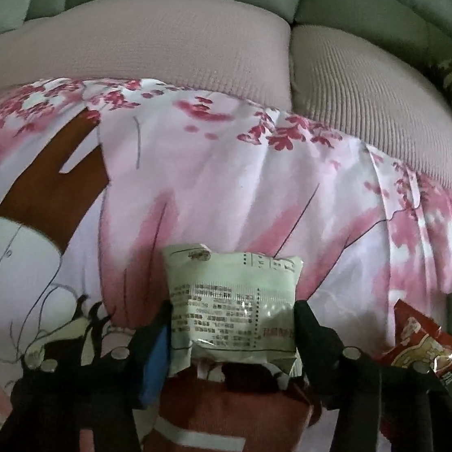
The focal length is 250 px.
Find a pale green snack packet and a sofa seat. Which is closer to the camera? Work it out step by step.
Pale green snack packet: pixel (234, 288), depth ≈ 10.7 cm
Sofa seat: pixel (153, 52), depth ≈ 24.8 cm
Depths: 10.7 < 24.8
Closer to the camera: pale green snack packet
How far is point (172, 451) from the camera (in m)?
0.082
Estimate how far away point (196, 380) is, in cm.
10.0
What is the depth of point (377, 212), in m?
0.178
